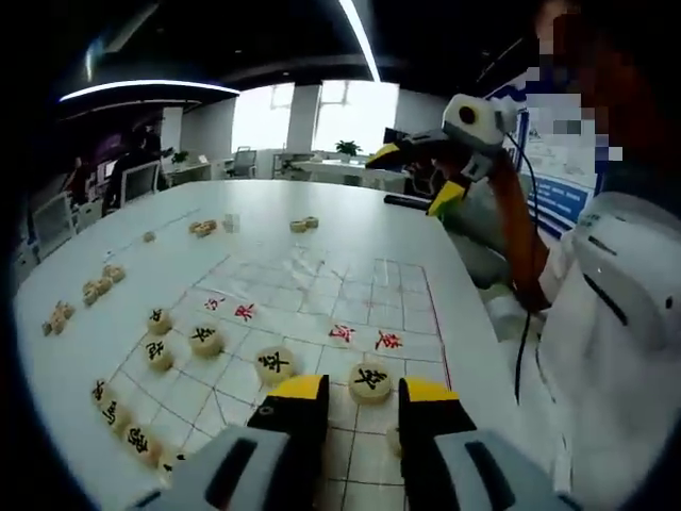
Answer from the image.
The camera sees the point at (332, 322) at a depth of 0.182 m.
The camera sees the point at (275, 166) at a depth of 4.196 m.
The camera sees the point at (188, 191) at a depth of 0.654 m.
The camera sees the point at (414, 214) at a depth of 0.536 m.
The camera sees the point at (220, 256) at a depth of 0.254 m.
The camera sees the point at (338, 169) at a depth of 2.054 m.
